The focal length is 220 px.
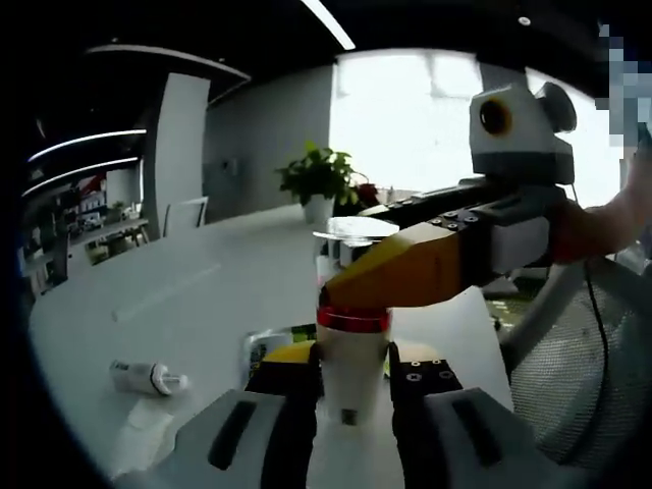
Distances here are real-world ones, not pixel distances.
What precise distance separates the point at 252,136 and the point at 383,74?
1.786 m

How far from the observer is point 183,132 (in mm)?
1675

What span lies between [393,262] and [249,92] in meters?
3.324

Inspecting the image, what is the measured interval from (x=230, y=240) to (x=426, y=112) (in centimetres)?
223.7

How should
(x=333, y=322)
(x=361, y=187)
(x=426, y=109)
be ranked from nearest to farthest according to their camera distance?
1. (x=333, y=322)
2. (x=361, y=187)
3. (x=426, y=109)

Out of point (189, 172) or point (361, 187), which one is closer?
point (361, 187)

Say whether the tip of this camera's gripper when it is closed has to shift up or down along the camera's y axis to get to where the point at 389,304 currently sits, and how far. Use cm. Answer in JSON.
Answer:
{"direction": "up", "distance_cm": 3.2}

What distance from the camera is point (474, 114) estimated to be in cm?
10.8

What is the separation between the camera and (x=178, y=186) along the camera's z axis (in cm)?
185.5

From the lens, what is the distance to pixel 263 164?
7.805 ft

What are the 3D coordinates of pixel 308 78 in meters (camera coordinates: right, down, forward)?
(-0.485, -2.078, 1.963)

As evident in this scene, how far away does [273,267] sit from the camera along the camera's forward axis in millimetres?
463

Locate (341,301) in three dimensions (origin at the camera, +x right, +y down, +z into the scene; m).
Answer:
(-0.002, 0.017, 0.073)

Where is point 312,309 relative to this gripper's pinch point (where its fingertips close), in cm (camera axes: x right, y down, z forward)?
(-5.2, 3.7, 19.1)

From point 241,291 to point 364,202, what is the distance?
102.1 cm

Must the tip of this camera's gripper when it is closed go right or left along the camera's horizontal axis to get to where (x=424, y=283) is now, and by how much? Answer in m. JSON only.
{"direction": "right", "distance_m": 0.028}

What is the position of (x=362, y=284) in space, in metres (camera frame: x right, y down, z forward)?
(0.005, 0.011, 0.071)

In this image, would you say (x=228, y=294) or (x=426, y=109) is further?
(x=426, y=109)

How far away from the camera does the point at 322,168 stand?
0.869m

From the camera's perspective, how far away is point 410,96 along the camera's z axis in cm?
183.7

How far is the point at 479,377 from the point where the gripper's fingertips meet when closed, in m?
0.179

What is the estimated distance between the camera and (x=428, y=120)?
187.3cm

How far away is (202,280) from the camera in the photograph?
0.380 m

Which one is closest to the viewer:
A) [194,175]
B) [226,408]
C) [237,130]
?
[226,408]

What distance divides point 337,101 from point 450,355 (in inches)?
102.39

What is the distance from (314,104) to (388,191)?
1.477 metres

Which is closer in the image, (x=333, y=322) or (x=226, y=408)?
(x=226, y=408)
